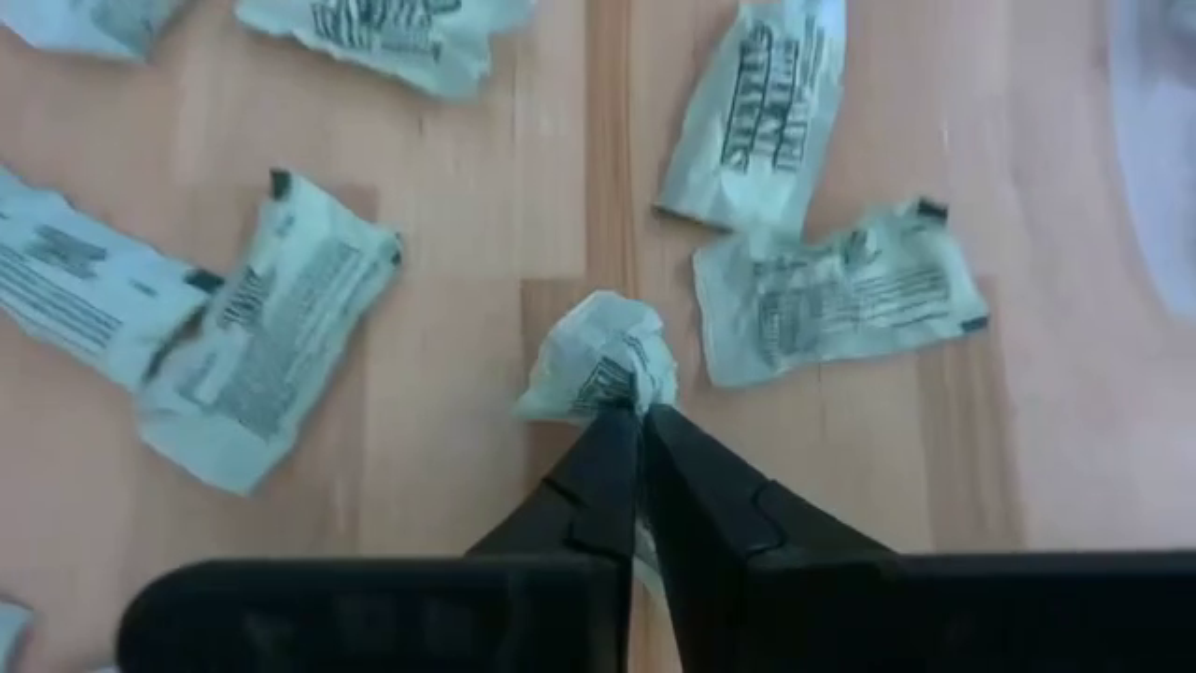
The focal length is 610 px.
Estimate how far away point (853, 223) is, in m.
0.129
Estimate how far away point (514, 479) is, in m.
0.118
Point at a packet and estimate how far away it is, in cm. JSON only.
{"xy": [101, 298], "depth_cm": 11.6}
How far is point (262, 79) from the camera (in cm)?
13.0
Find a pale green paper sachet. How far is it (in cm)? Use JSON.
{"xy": [866, 296], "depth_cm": 12.3}
